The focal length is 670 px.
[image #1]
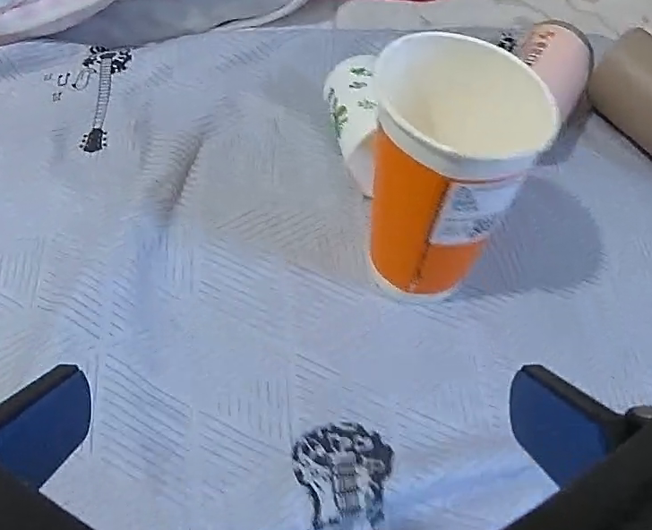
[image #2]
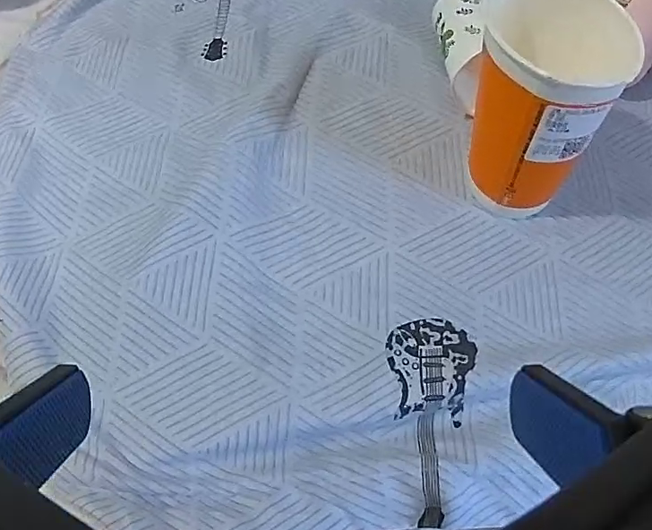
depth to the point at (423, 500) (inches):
12.8
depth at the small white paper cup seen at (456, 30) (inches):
16.3
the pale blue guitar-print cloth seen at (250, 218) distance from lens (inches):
15.5
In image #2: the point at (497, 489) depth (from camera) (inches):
12.9
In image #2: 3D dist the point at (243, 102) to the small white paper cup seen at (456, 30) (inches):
6.0
